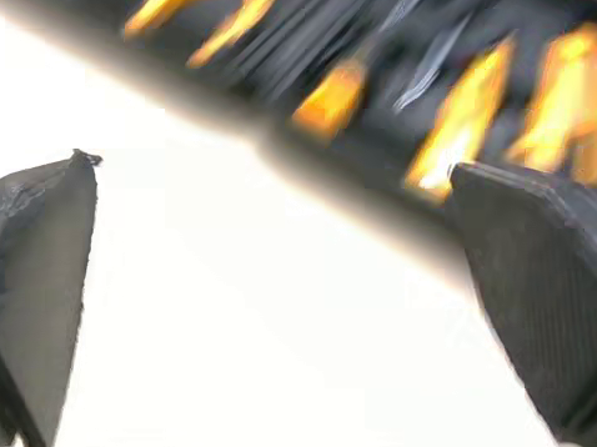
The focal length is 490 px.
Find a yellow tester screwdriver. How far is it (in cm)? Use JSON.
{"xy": [467, 111], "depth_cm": 21.0}
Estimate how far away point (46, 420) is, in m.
0.067
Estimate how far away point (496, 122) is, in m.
0.213
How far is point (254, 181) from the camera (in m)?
0.184
